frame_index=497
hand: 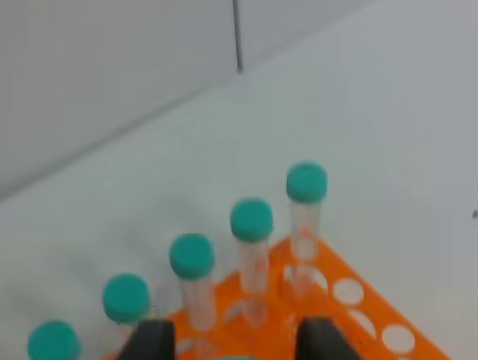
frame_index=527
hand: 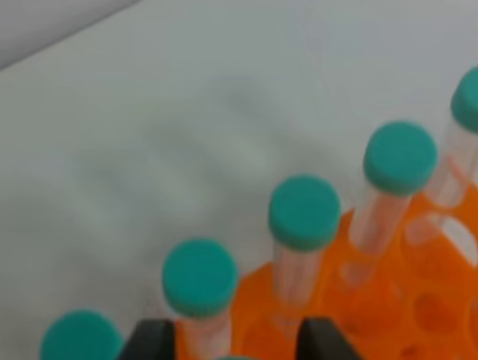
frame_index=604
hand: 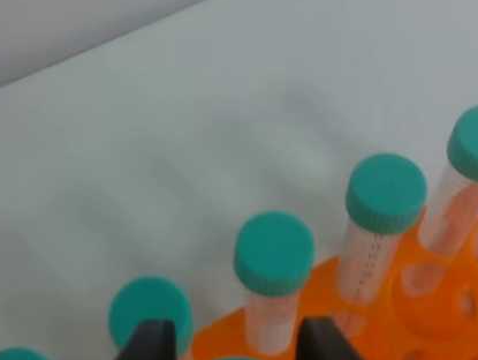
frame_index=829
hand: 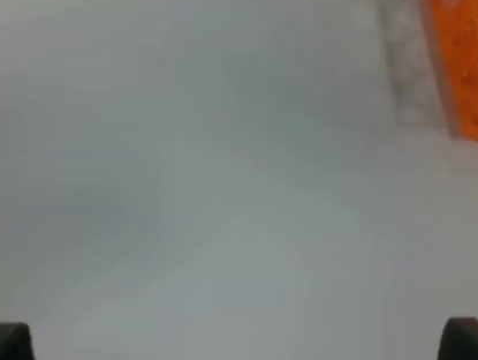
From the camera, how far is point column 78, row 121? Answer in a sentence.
I'd estimate 457 mm.
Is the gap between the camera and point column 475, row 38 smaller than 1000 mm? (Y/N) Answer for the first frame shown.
Y.
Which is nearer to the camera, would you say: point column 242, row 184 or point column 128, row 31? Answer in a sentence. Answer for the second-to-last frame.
The closer one is point column 242, row 184.
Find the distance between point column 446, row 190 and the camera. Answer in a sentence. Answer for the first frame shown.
Point column 446, row 190 sits about 498 mm away.
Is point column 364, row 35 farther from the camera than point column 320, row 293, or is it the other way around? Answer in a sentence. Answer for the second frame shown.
The farther one is point column 364, row 35.
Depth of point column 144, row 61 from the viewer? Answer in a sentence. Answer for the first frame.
It's 507 mm away.
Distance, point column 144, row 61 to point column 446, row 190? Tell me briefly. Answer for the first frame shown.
Roughly 234 mm in a straight line.
